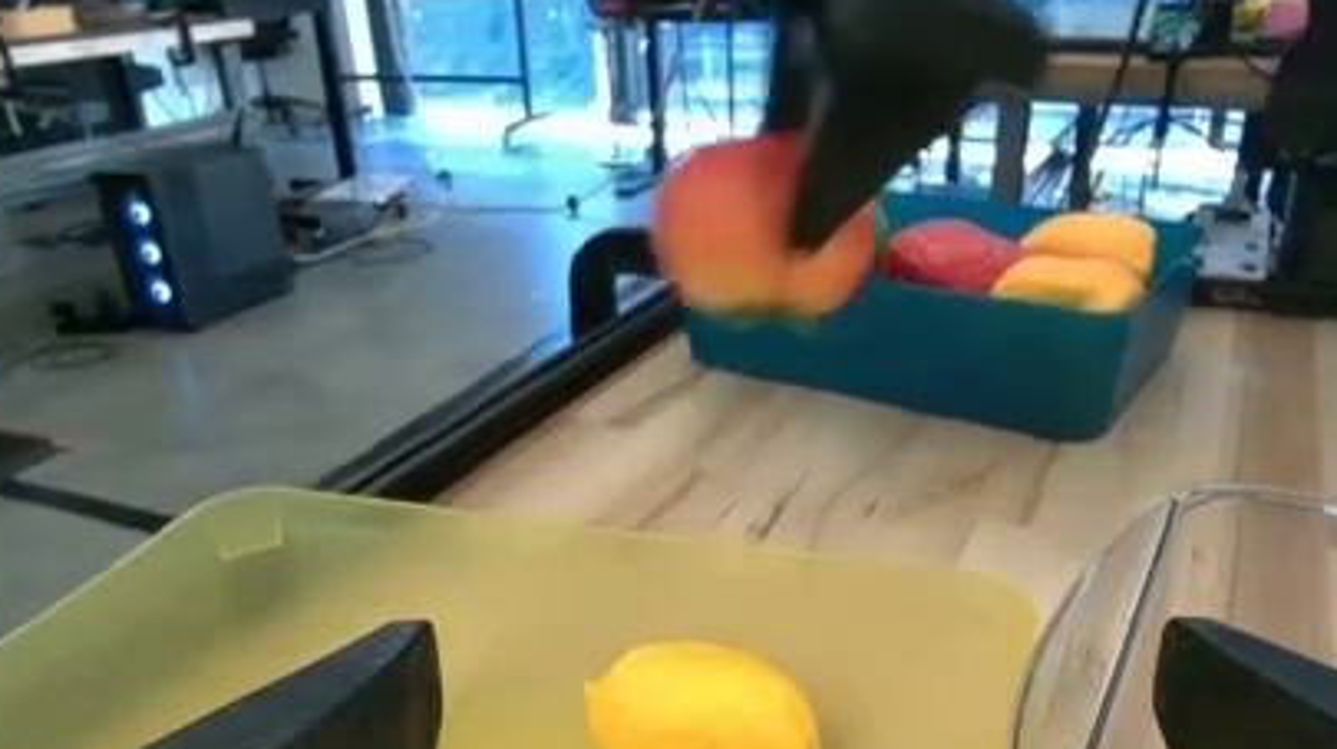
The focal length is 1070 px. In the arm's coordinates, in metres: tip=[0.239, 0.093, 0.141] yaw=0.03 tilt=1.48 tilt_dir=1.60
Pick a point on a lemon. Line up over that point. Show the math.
Lemon: pixel (701, 720)
Going straight down, the gripper lands: below the picture
Offset right in the picture ~ -0.013 m
Offset up in the picture ~ 0.132 m
Picture right, in the arm's axes = (cos(yaw), sin(yaw)) = (cos(0.03), sin(0.03)) = (1.000, 0.030)
Picture up, in the arm's axes = (-sin(yaw), cos(yaw)) = (-0.030, 1.000)
Move = offset right * picture right + offset up * picture up = -0.013 * (1.000, 0.030) + 0.132 * (-0.030, 1.000) = (-0.017, 0.132) m
Goal = tip + move = (0.239, 0.093) + (-0.017, 0.132) = (0.222, 0.225) m
Distance to move = sqrt((-0.017)**2 + 0.132**2) = 0.133 m
Lined up before the move (within 0.02 m)? 0.133 >= 0.02, so no
